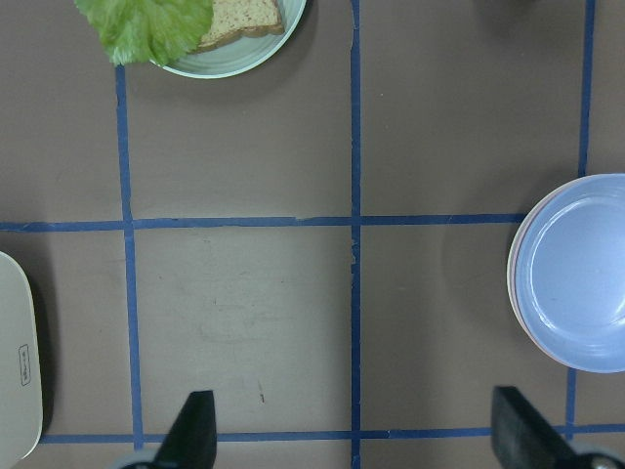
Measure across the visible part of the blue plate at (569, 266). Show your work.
Physical size ≈ 18.7 cm
Edge pixels: (569, 184), (569, 365)
Apparent size = 365 − 184 = 181 px
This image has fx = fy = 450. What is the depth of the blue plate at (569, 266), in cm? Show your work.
Distance from the camera = focal length × physical size ÷ apparent size = 450 × 18.7 ÷ 181 = 46.5 cm
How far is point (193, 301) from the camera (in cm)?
49.0
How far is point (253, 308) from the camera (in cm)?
49.1
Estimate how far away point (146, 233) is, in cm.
48.3
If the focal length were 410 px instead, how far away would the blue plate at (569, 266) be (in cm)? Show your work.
Distance from the camera = focal length × physical size ÷ apparent size = 410 × 18.7 ÷ 181 = 42.4 cm
